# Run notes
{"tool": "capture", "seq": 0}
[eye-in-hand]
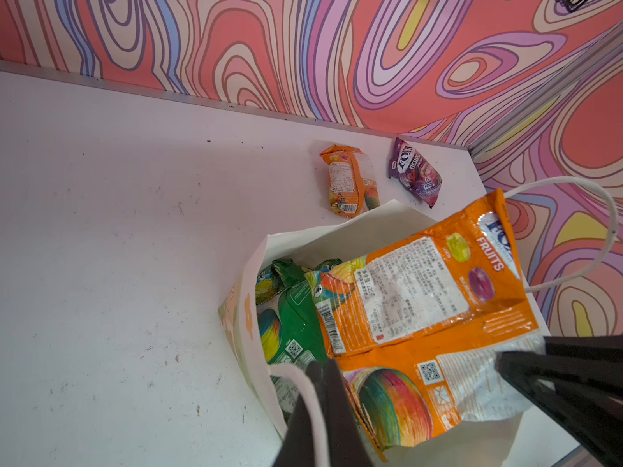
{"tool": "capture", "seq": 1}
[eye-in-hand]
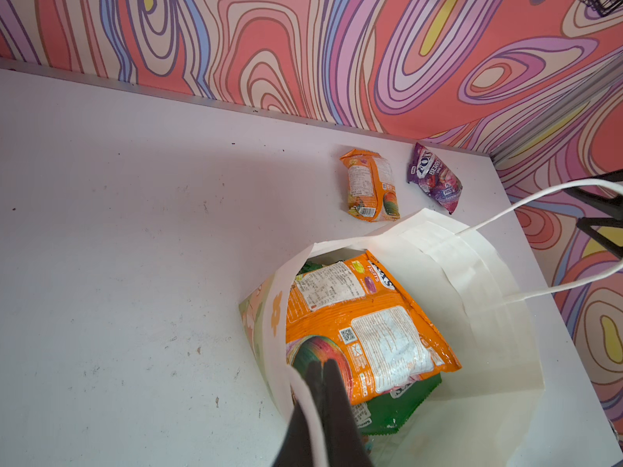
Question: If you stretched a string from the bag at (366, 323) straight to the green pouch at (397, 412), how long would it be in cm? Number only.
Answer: 8.4

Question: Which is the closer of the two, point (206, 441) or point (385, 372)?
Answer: point (385, 372)

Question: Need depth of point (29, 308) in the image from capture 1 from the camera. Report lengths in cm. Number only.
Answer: 31.4

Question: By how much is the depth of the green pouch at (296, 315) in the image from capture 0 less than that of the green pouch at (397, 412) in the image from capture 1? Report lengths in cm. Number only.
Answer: 3.3

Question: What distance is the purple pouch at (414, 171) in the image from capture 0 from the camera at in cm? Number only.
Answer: 61.4

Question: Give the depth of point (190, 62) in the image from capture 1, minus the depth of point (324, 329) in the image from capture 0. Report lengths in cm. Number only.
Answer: 28.2

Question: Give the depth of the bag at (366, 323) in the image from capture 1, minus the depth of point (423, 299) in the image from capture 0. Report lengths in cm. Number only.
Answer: 6.4

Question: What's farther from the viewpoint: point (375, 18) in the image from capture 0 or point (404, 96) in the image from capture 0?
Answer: point (404, 96) in the image from capture 0

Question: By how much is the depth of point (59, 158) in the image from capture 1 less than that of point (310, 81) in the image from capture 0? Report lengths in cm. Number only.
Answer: 15.9

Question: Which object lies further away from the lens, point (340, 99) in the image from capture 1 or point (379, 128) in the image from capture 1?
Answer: point (379, 128) in the image from capture 1

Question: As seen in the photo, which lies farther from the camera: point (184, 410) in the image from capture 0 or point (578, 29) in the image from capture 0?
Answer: point (578, 29) in the image from capture 0

